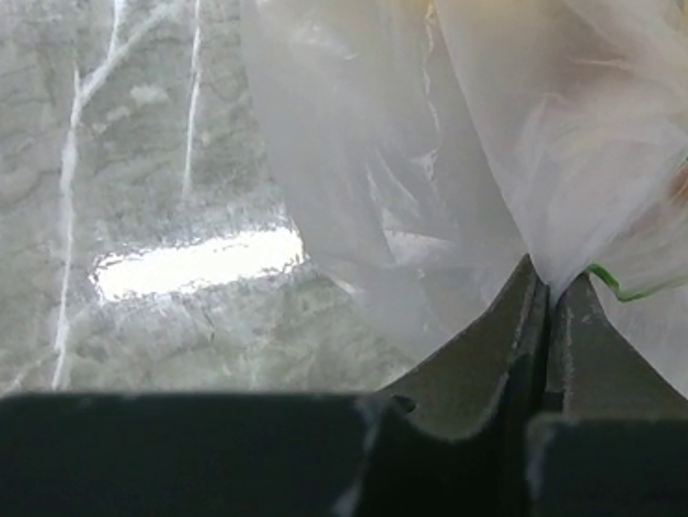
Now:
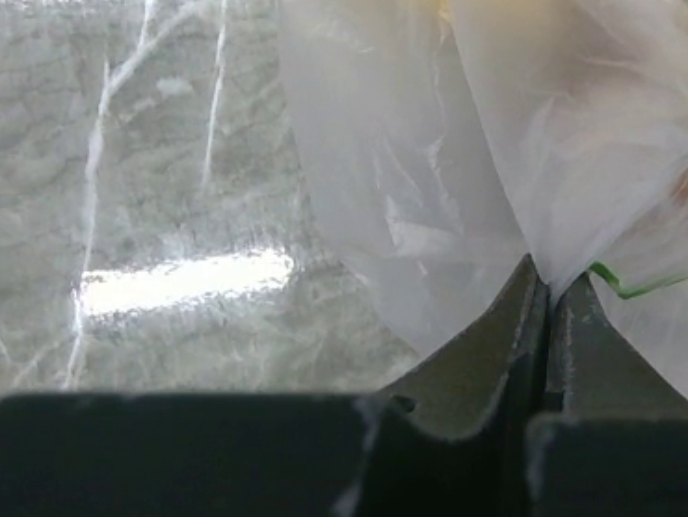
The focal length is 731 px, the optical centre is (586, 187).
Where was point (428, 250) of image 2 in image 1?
[428, 258]
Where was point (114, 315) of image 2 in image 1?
[97, 331]
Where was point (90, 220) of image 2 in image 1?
[67, 235]
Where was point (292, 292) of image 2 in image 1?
[282, 305]
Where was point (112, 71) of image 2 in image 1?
[83, 80]
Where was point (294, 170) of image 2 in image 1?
[279, 178]
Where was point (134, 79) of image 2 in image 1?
[107, 87]
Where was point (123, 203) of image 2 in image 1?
[101, 217]
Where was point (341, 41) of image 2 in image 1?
[322, 43]
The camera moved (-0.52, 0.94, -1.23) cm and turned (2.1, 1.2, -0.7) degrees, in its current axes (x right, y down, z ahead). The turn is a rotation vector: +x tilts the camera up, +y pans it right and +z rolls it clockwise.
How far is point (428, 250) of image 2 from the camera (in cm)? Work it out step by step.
Same point in image 1: (428, 258)
Lens distortion: small
Without the rotation = (428, 258) rotated by (-2.1, -1.2, 0.7) degrees = (410, 284)
Shift in y = 284 − 250 = 34 px
Pixels from centre = 284 − 187 = 97 px
Depth = (focal length × move down − pixels from centre × move ahead) ÷ shift = (731 × 0.94 − 97 × (-1.23)) ÷ 34 = (687.14 − (-119.31)) ÷ 34 = 806.45 ÷ 34 = 23.7 cm
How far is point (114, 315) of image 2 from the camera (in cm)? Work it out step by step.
Same point in image 1: (97, 331)
Lens distortion: too large to triangulate
Estimated depth ≈ 21.9 cm
